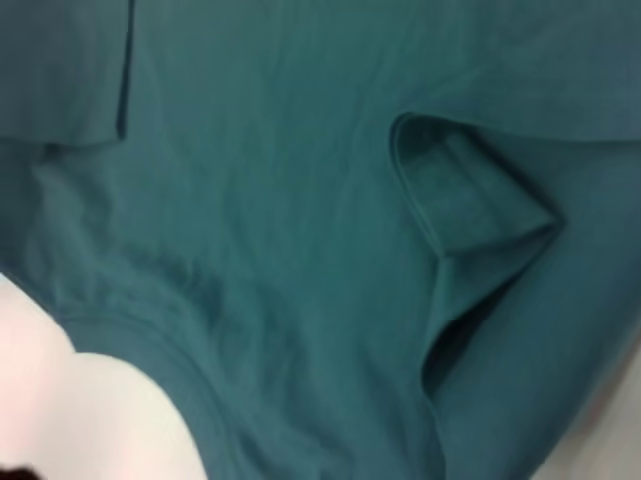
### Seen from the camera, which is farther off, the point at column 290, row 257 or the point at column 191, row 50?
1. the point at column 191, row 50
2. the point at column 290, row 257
1. the point at column 191, row 50

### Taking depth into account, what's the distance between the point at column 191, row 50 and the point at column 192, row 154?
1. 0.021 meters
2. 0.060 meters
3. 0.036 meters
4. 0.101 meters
2. 0.060 meters

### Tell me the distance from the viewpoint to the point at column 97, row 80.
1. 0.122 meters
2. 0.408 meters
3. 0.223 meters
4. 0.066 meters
2. 0.408 meters

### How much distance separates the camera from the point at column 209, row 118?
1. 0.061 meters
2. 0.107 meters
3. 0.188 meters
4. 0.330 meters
4. 0.330 meters

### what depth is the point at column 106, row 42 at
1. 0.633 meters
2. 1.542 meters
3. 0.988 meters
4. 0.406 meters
4. 0.406 meters

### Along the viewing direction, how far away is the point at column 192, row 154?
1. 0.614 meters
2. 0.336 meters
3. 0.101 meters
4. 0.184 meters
2. 0.336 meters

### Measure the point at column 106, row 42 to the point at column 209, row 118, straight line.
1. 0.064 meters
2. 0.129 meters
2. 0.129 meters

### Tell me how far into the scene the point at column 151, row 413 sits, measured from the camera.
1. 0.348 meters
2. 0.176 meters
1. 0.348 meters

